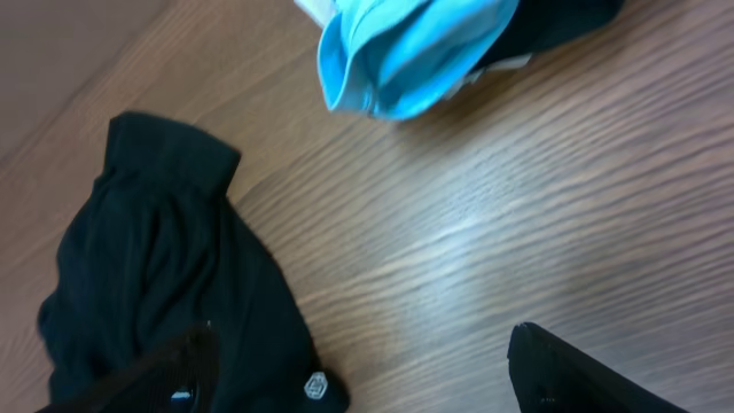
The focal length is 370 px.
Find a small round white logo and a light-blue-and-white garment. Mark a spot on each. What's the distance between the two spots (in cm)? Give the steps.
Small round white logo: at (317, 383), depth ~ 30.0 cm
Light-blue-and-white garment: at (401, 46), depth ~ 17.8 cm
Offset in the image plane ~ 22.8 cm
Depth offset = 30.0 - 17.8 = 12.2 cm
Total distance = sqrt(offset in the image plane**2 + depth offset**2) = sqrt(22.8**2 + 12.2**2) = 25.9 cm
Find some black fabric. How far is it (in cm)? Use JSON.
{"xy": [169, 269], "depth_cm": 39.5}
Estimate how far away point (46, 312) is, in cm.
47.5
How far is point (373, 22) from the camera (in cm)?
16.8
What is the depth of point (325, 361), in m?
0.326
